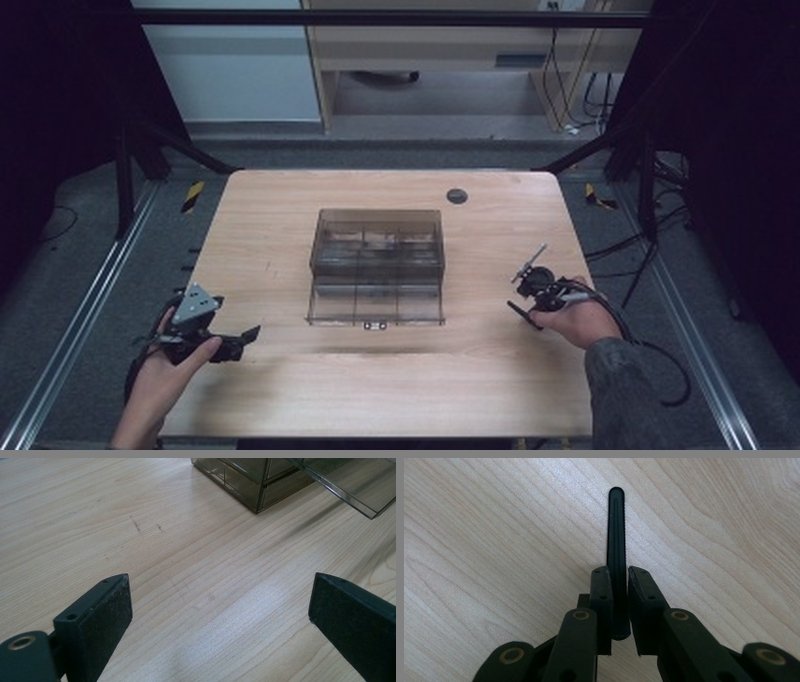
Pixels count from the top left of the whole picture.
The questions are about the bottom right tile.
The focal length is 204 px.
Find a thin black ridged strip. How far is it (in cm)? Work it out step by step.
Location: (617, 542)
Edges: (613, 487), (620, 639)
Apparent span = √((620 − 613)² + (639 − 487)²) = 152 px
Actual span ≈ 7.8 cm
Depth = focal length × actual span / apparent span = 204 × 7.8 / 152 = 10.5 cm
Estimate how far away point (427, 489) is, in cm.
9.9
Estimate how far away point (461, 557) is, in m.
0.10
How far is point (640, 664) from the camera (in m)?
0.12
